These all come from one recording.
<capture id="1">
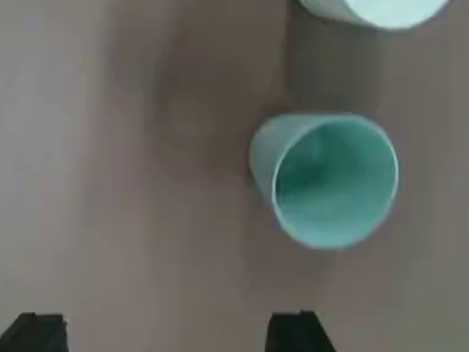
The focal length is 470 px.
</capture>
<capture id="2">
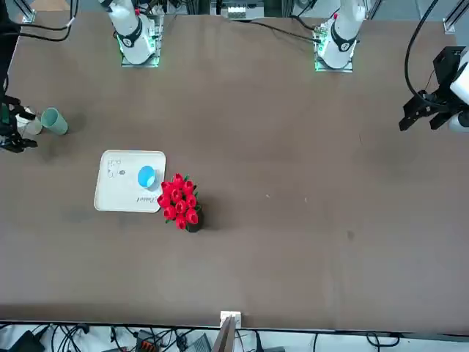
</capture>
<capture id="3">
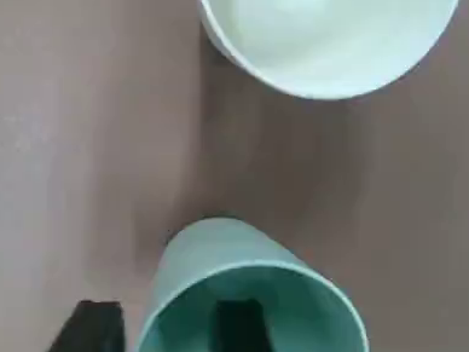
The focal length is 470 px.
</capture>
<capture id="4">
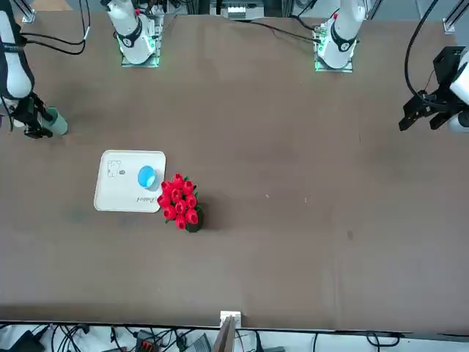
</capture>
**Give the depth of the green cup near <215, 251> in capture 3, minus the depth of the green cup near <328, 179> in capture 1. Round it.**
-17 centimetres.

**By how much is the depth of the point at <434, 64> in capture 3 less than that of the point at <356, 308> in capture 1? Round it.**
17 centimetres.

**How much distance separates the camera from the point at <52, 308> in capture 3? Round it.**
21 centimetres.

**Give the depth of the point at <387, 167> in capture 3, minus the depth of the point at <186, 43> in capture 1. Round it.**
-8 centimetres.

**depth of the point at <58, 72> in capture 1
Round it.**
29 centimetres.

